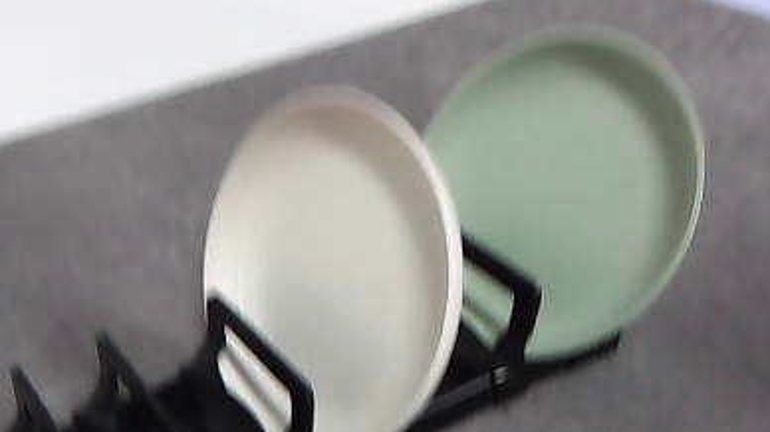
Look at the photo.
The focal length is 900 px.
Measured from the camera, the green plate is 22.1 inches away.
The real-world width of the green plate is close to 5.7 inches.
